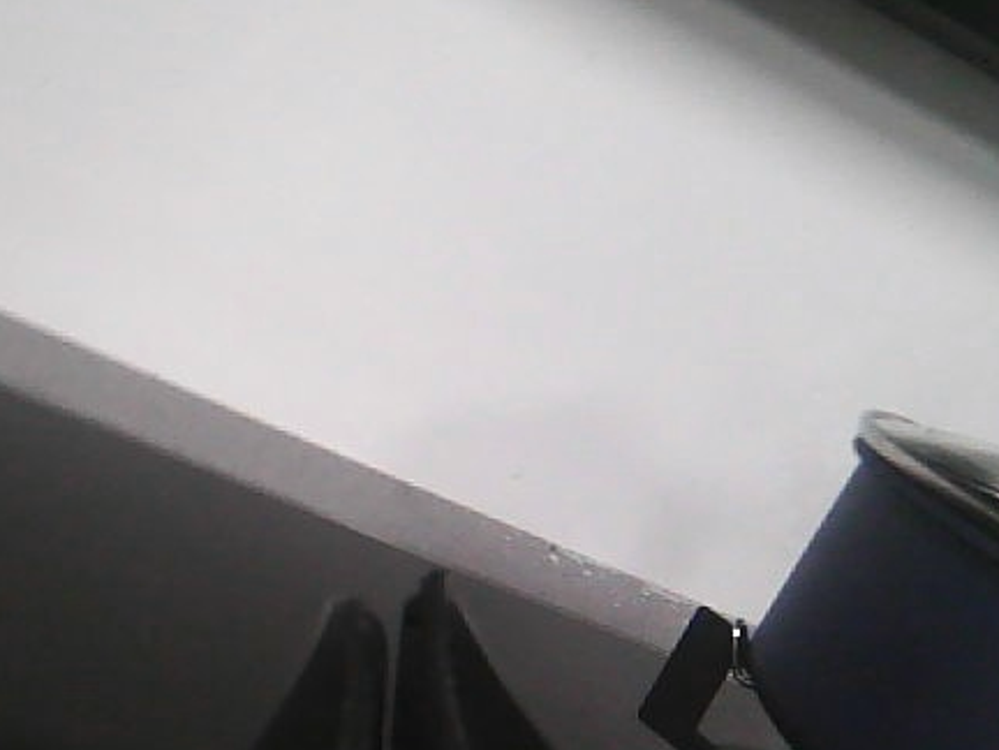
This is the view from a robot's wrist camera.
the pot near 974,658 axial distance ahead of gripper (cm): 14.8
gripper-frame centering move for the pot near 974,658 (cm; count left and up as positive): (-14.9, -10.2)
